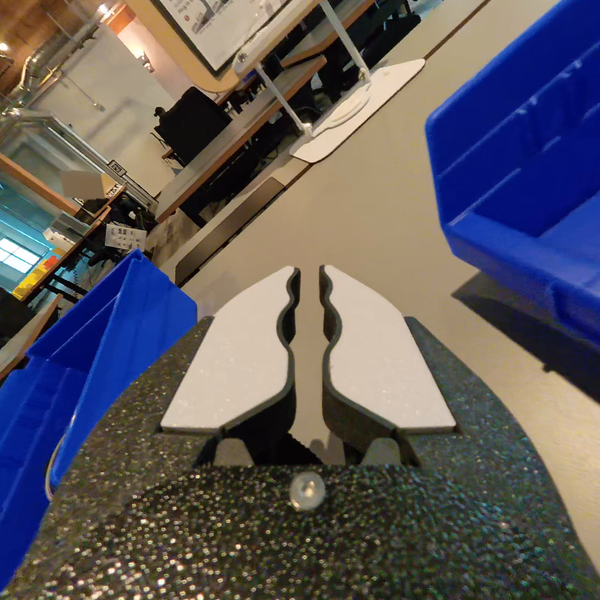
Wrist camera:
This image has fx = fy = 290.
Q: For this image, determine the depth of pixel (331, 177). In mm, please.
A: 394 millimeters
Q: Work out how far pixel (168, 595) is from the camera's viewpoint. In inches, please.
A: 1.6 inches
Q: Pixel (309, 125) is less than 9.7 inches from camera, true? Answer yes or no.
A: No
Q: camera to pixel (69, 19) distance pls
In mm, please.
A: 4763 millimeters
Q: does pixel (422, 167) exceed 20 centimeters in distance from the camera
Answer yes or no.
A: Yes
